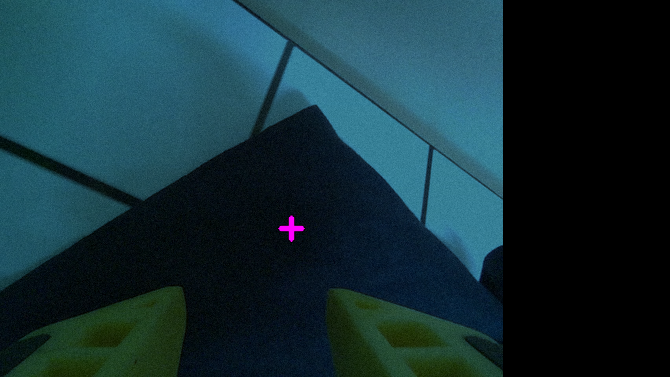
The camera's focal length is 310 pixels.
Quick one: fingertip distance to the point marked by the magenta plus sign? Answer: 0.036 m, roughly.
